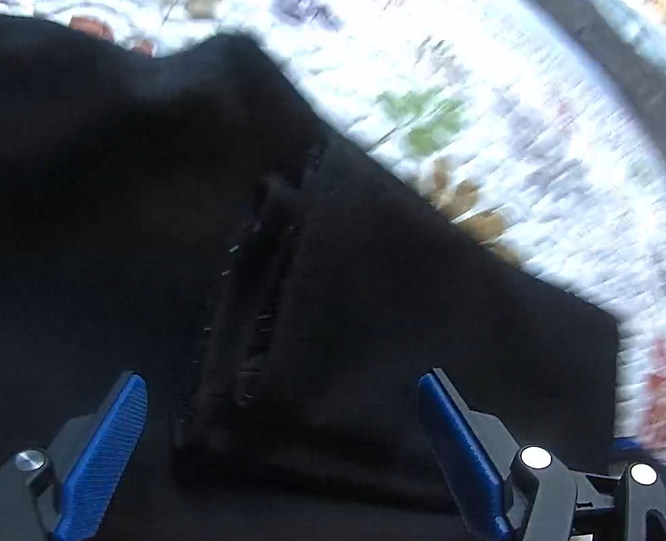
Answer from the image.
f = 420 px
Is the point at x=326, y=395 less than 20 cm out from the lens? Answer: Yes.
Compute the depth of the grey duvet at pixel x=587, y=6 in camera coordinates. Give it in cm. Digits only. Answer: 68.3
Determine whether the point at x=151, y=470 or the point at x=233, y=88 is closer to the camera. Answer: point at x=151, y=470
What's the depth of the point at x=509, y=36 in this frame, in cm? Digits only. Answer: 51.3
Judging by depth only, is the point at x=340, y=112 nearer to the viewer than the point at x=387, y=421? Answer: No.
How far does the camera sit from the point at x=581, y=24, in cm? Digits only. Answer: 71.2
